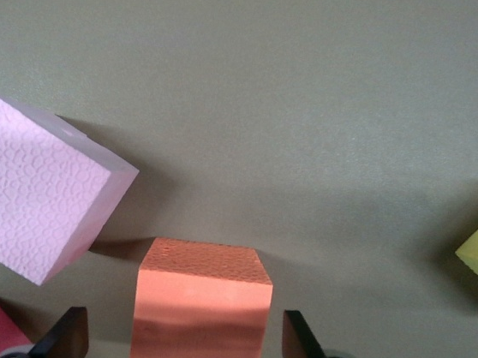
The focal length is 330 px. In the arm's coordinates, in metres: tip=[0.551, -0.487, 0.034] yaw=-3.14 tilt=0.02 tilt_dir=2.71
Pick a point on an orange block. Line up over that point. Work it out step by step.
Orange block: at (202, 296)
Going straight down, the gripper lands at: (185, 327)
Error right in the picture ≈ 0.009 m
Error up in the picture ≈ 0.024 m
Picture right, in the arm's axes = (cos(yaw), sin(yaw)) = (cos(-3.14), sin(-3.14)) = (-1.000, -0.002)
Picture up, in the arm's axes = (-sin(yaw), cos(yaw)) = (0.002, -1.000)
Move = error right × picture right + error up × picture up = 0.009 × (-1.000, -0.002) + 0.024 × (0.002, -1.000) = (-0.009, -0.024) m
Goal = tip + move = (0.551, -0.487) + (-0.009, -0.024) = (0.542, -0.511) m
Length of the move = √((-0.009)² + (-0.024)²) = 0.026 m
Lined up before moving (within 0.02 m)? 0.026 ≥ 0.02, so no
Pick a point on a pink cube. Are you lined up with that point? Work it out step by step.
Pink cube: at (24, 187)
Going straight down, the gripper lands at: (185, 327)
Error right in the picture ≈ -0.063 m
Error up in the picture ≈ 0.072 m
Picture right, in the arm's axes = (cos(yaw), sin(yaw)) = (cos(-3.14), sin(-3.14)) = (-1.000, -0.002)
Picture up, in the arm's axes = (-sin(yaw), cos(yaw)) = (0.002, -1.000)
Move = error right × picture right + error up × picture up = -0.063 × (-1.000, -0.002) + 0.072 × (0.002, -1.000) = (0.063, -0.072) m
Goal = tip + move = (0.551, -0.487) + (0.063, -0.072) = (0.614, -0.559) m
Length of the move = √(0.063² + (-0.072)²) = 0.096 m
Lined up (within 0.02 m)? 0.096 ≥ 0.02, so no
